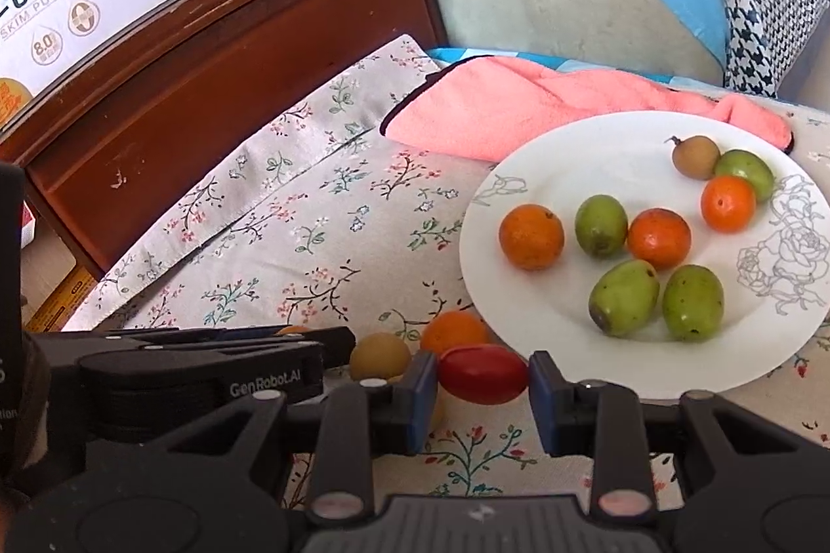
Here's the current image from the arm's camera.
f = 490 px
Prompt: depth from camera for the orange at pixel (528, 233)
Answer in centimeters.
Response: 23.3 centimeters

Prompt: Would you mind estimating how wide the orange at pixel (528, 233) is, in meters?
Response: 0.032 meters

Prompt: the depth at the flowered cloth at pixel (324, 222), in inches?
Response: 13.0 inches

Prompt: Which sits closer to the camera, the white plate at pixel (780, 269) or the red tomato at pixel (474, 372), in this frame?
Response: The red tomato

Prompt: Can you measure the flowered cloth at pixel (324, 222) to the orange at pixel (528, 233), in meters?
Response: 0.163 meters

